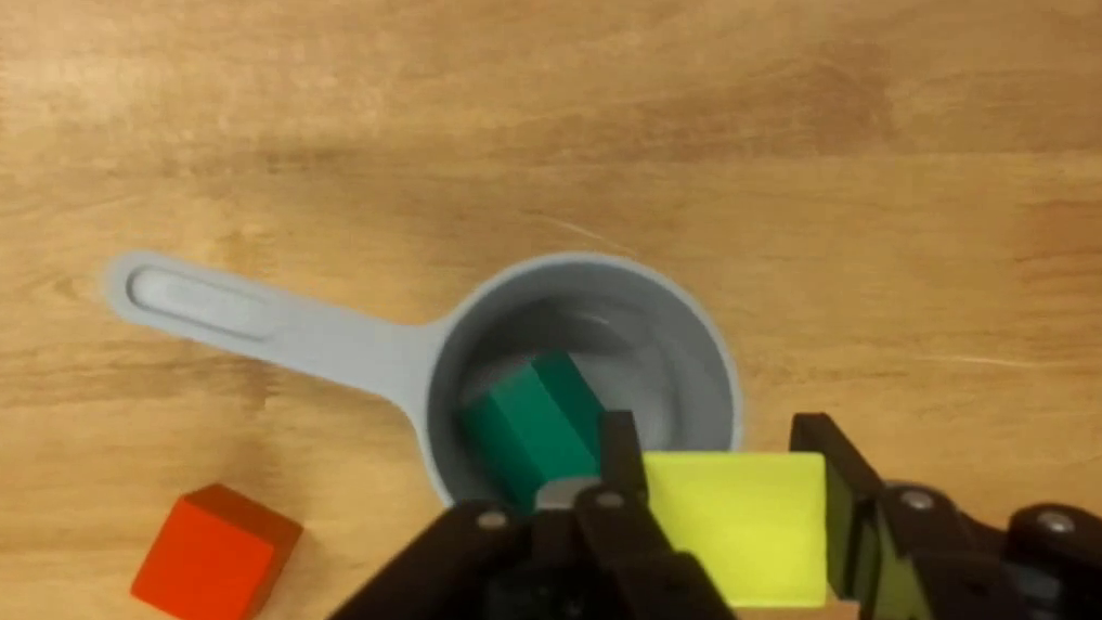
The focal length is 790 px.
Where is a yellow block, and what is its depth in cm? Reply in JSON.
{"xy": [739, 532], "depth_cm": 14.6}
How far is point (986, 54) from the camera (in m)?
0.277
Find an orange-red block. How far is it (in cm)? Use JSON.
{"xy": [204, 564], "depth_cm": 23.1}
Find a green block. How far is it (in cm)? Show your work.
Location: (532, 429)
Endpoints: (483, 470), (595, 395)
Span in the image = sqrt((595 - 483)^2 + (470 - 395)^2) = 135 px
True span: about 4.0 cm
Depth = focal length * true span / span in the image = 790 * 4.0 / 135 = 23.4 cm
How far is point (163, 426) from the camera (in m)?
0.258
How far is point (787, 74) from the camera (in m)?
0.272
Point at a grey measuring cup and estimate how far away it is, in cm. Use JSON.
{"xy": [577, 262], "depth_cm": 20.9}
